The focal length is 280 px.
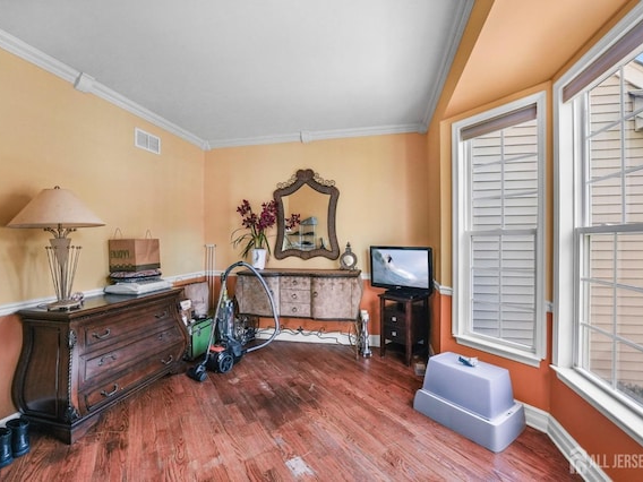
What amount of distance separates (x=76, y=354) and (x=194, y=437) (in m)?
0.95

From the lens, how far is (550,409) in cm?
186

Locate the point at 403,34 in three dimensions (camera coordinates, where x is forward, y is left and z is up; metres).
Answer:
(1.91, -0.56, 1.39)

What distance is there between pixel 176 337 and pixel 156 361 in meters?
0.26

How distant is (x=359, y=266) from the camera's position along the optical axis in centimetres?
364

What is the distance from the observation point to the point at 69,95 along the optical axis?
7.95 ft

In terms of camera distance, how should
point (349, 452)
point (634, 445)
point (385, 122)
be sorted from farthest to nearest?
point (385, 122) > point (349, 452) > point (634, 445)

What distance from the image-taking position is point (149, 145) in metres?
3.20

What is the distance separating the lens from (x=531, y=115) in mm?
2028

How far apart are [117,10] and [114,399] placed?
2624 mm

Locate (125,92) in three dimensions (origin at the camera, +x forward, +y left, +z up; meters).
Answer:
(2.73, 1.85, 1.41)

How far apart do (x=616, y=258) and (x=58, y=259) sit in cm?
347

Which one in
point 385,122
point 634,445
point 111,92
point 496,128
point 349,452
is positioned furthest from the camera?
point 385,122

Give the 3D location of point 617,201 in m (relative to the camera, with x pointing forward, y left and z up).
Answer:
(1.61, -1.72, 0.23)

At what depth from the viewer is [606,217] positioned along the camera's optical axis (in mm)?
1654

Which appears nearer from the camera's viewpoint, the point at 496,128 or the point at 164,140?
the point at 496,128

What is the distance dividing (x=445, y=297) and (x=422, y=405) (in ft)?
3.16

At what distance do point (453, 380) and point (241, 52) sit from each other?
9.29 ft

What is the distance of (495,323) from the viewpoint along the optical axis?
2.34m

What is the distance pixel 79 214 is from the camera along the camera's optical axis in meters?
2.00

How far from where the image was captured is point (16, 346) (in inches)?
79.3

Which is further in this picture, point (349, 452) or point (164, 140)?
point (164, 140)

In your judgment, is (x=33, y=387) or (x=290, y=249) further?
(x=290, y=249)
